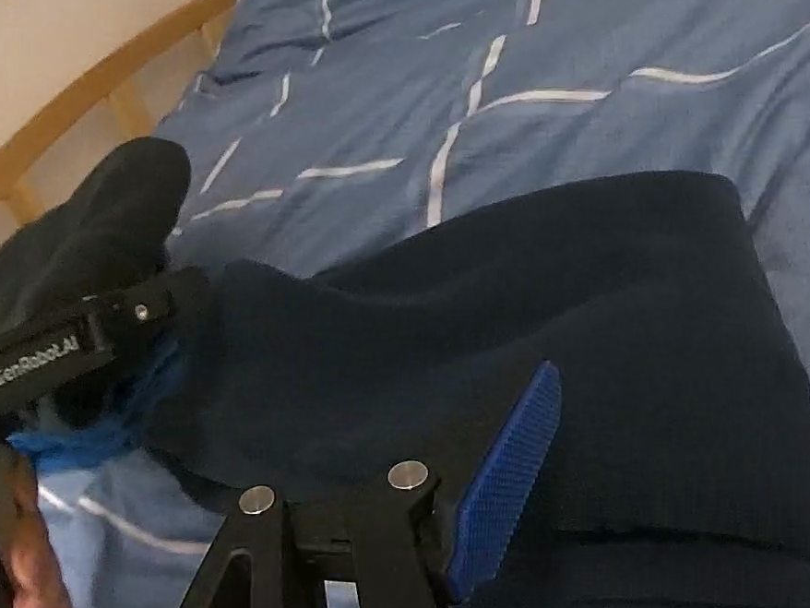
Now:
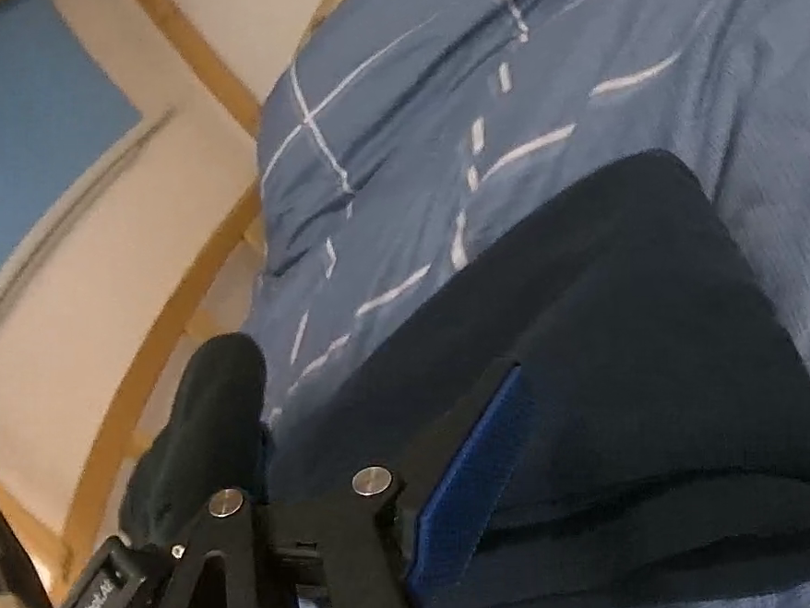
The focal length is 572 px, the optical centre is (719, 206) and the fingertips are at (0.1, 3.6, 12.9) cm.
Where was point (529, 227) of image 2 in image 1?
[572, 200]
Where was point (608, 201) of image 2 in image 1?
[670, 214]
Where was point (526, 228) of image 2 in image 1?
[568, 199]
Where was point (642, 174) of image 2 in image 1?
[708, 202]
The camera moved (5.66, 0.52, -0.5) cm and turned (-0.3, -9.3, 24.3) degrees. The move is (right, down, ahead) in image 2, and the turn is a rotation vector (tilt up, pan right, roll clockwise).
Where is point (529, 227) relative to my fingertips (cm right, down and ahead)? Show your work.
Same point in image 1: (572, 200)
Lens distortion: small
Without the rotation = (572, 200) rotated by (0.3, 9.3, -24.3) degrees = (675, 238)
Shift in x = 675 − 529 = 146 px
Pixels from centre = 675 − 719 = -44 px
Depth = (focal length × move right − pixels from centre × move ahead) ÷ shift = (572 × 5.66 − (-44) × (-0.5)) ÷ 146 = (3237.52 − 22) ÷ 146 = 3215.52 ÷ 146 = 22.0 cm
Right of the camera ≈ -7.7 cm
Down from the camera ≈ 0.9 cm
From the fingertips = (right, down, depth) − fingertips = (-7.7, 0.9, 22.0) − (0.1, 3.6, 12.9) = (-7.8, -2.7, 9.1) cm
Would the fingertips close on that exact spot? no
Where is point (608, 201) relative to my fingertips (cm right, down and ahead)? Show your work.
Same point in image 1: (670, 214)
Lens distortion: small
Without the rotation = (670, 214) rotated by (0.3, 9.3, -24.3) degrees = (767, 211)
Shift in x = 767 − 608 = 159 px
Pixels from centre = 767 − 719 = 48 px
Depth = (focal length × move right − pixels from centre × move ahead) ÷ shift = (572 × 5.66 − 48 × (-0.5)) ÷ 159 = (3237.52 − (-24)) ÷ 159 = 3261.52 ÷ 159 = 20.5 cm
Right of the camera = (x − centre x) × depth ÷ focal length = (608 − 719) × 20.5 ÷ 572 = -4.0 cm
Down from the camera = (y − centre y) × depth ÷ focal length = (201 − 206) × 20.5 ÷ 572 = -0.2 cm
From the fingertips = (right, down, depth) − fingertips = (-4.0, -0.2, 20.5) − (0.1, 3.6, 12.9) = (-4.1, -3.8, 7.6) cm
Would the fingertips close on that exact spot? no
